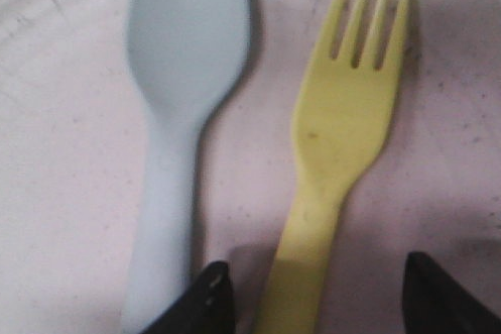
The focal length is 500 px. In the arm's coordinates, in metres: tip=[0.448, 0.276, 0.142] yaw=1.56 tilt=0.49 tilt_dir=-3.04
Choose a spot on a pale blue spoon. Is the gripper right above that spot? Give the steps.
Pale blue spoon: at (189, 25)
Where the gripper would land: (327, 291)
Offset right in the image ≈ -0.034 m
Offset up in the image ≈ 0.069 m
Image right, in the arm's axes = (cos(yaw), sin(yaw)) = (cos(1.56), sin(1.56)) = (0.011, 1.000)
Image up, in the arm's axes = (-sin(yaw), cos(yaw)) = (-1.000, 0.011)
Move = offset right × image right + offset up × image up = -0.034 × (0.011, 1.000) + 0.069 × (-1.000, 0.011) = (-0.069, -0.033) m
Target = tip + move = (0.448, 0.276) + (-0.069, -0.033) = (0.379, 0.243) m
Length of the move = √((-0.069)² + (-0.033)²) = 0.076 m
Lined up (within 0.02 m)? 0.076 ≥ 0.02, so no
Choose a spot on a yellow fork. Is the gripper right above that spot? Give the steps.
Yellow fork: at (346, 100)
Where the gripper would land: (327, 291)
Offset right in the image ≈ 0.006 m
Offset up in the image ≈ 0.049 m
Image right, in the arm's axes = (cos(yaw), sin(yaw)) = (cos(1.56), sin(1.56)) = (0.011, 1.000)
Image up, in the arm's axes = (-sin(yaw), cos(yaw)) = (-1.000, 0.011)
Move = offset right × image right + offset up × image up = 0.006 × (0.011, 1.000) + 0.049 × (-1.000, 0.011) = (-0.049, 0.007) m
Target = tip + move = (0.448, 0.276) + (-0.049, 0.007) = (0.399, 0.283) m
Length of the move = √((-0.049)² + 0.007²) = 0.049 m
Lined up (within 0.02 m)? 0.049 ≥ 0.02, so no
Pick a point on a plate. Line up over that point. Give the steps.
Plate: at (489, 179)
Where the gripper would land: (327, 291)
Offset right in the image ≈ 0.044 m
Offset up in the image ≈ 0.027 m
Image right, in the arm's axes = (cos(yaw), sin(yaw)) = (cos(1.56), sin(1.56)) = (0.011, 1.000)
Image up, in the arm's axes = (-sin(yaw), cos(yaw)) = (-1.000, 0.011)
Move = offset right × image right + offset up × image up = 0.044 × (0.011, 1.000) + 0.027 × (-1.000, 0.011) = (-0.027, 0.044) m
Target = tip + move = (0.448, 0.276) + (-0.027, 0.044) = (0.421, 0.320) m
Length of the move = √((-0.027)² + 0.044²) = 0.052 m
Lined up already (within 0.02 m)? 0.052 ≥ 0.02, so no
